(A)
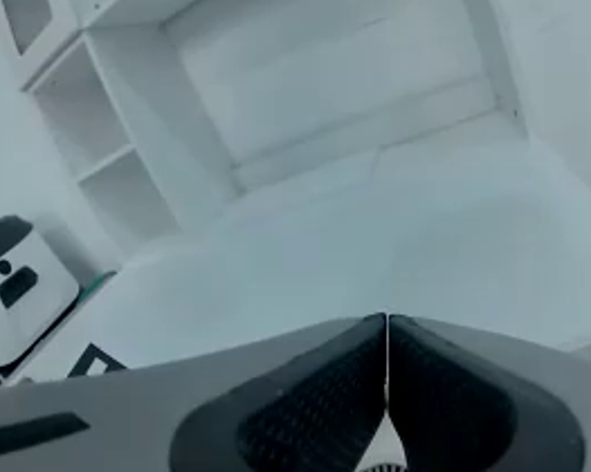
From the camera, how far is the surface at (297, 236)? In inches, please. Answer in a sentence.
The camera is 22.5 inches from the surface at (297, 236).
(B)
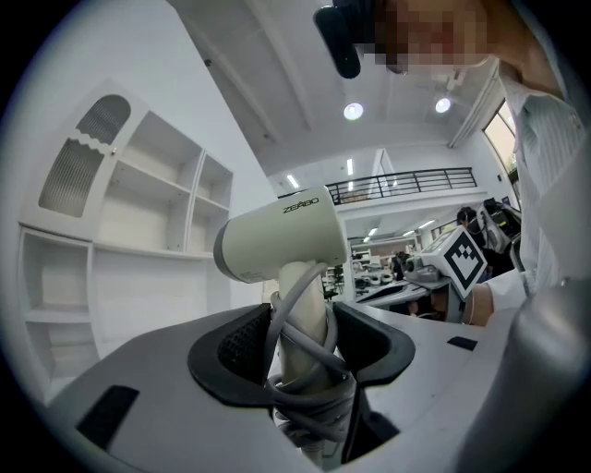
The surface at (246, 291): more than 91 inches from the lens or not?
No.
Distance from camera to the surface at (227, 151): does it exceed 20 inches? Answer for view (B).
Yes.
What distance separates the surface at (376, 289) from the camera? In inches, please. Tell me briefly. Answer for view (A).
About 14.4 inches from the camera.
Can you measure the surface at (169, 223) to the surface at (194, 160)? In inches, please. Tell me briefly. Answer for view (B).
Roughly 16.3 inches in a straight line.
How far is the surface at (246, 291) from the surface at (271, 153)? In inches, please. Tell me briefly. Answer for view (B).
Roughly 198.3 inches in a straight line.
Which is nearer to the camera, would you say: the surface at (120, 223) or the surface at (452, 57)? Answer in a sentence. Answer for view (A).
The closer one is the surface at (452, 57).
